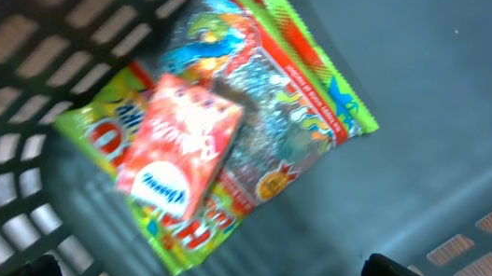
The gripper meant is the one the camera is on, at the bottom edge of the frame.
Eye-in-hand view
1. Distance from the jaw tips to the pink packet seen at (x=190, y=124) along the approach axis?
10 centimeters along the approach axis.
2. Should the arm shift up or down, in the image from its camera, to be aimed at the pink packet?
Looks like up.
